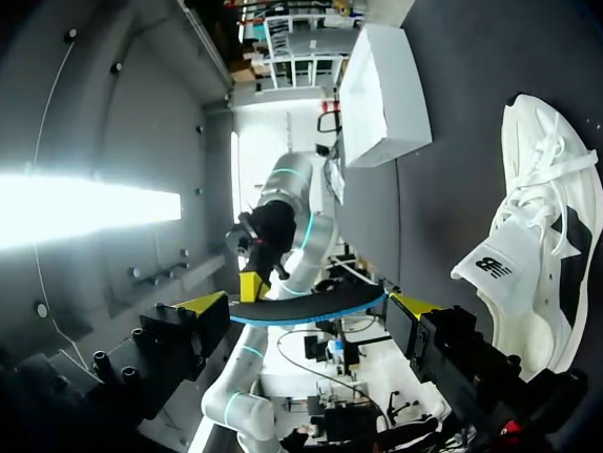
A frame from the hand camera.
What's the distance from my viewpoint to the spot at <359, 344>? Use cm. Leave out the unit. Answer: 175
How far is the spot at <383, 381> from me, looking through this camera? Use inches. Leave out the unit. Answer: 102
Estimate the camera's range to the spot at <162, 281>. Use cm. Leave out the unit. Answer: 278
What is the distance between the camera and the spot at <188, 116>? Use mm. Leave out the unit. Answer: 3807
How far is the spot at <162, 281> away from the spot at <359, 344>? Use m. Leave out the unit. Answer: 2.80
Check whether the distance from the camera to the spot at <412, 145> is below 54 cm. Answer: yes
